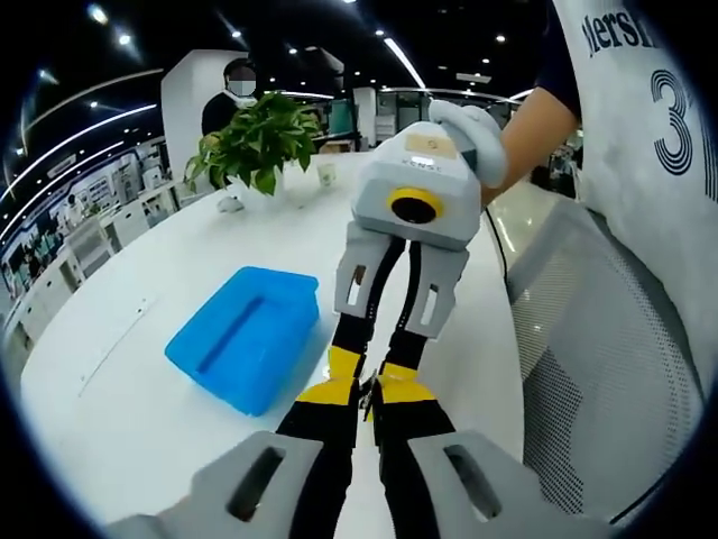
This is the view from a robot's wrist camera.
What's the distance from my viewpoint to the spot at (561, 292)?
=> 215 mm
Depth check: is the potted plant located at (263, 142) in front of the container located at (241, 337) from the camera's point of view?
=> No
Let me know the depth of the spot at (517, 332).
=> 277 mm
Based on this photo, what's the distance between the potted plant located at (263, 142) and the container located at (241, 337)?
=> 457 mm
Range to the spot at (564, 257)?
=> 223 mm
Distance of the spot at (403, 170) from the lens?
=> 96 mm
